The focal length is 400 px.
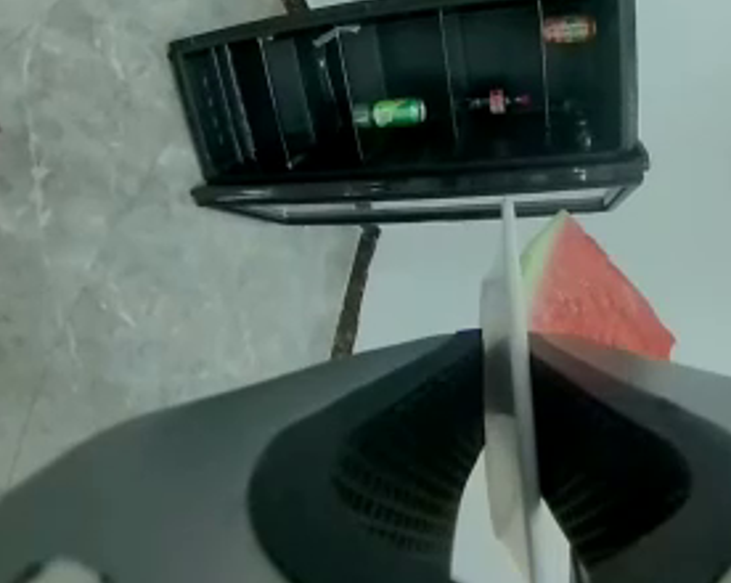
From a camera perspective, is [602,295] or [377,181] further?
[377,181]

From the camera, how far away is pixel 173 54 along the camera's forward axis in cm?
83.6

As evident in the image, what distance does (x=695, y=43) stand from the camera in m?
0.803

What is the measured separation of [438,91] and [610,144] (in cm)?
47.3

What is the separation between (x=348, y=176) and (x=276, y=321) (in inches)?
26.83

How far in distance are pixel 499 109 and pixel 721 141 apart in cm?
119.2

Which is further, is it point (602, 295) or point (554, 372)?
point (602, 295)

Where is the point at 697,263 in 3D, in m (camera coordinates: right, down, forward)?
(1.157, -0.013, 1.135)

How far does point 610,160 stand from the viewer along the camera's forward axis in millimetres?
601

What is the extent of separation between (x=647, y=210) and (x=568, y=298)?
5.140 feet

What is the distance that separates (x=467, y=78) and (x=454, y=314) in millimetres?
934

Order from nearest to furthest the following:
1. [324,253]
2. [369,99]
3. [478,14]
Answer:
[478,14] < [369,99] < [324,253]

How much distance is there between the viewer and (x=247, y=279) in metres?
1.241

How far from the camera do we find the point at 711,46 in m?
0.787

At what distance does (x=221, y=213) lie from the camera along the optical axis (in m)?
1.118

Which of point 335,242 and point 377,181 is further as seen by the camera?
point 335,242

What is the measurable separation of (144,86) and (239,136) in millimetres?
261

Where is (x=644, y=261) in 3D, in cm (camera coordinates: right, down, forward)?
(98.8, -4.9, 123.7)

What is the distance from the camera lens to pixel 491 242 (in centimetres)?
161.0

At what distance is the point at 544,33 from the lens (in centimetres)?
60.2

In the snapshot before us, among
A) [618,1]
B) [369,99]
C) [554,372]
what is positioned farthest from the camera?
[369,99]

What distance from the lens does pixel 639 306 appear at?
0.405 feet

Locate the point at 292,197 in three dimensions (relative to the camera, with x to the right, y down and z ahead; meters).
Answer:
(-0.164, -0.197, 0.895)
